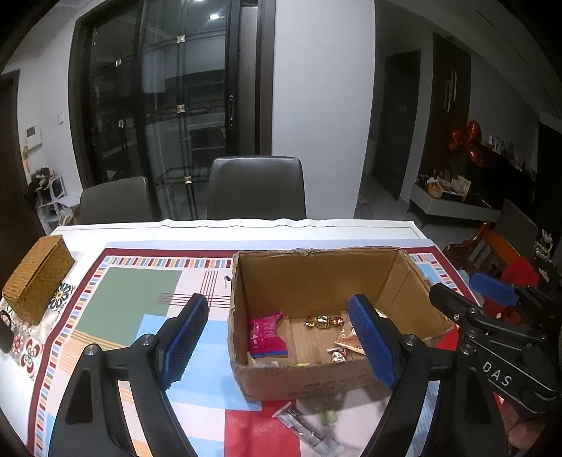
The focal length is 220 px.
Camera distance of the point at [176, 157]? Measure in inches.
51.1 inches.
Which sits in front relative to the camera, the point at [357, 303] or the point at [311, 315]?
The point at [357, 303].
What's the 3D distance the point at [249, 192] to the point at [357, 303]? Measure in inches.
30.2 inches.
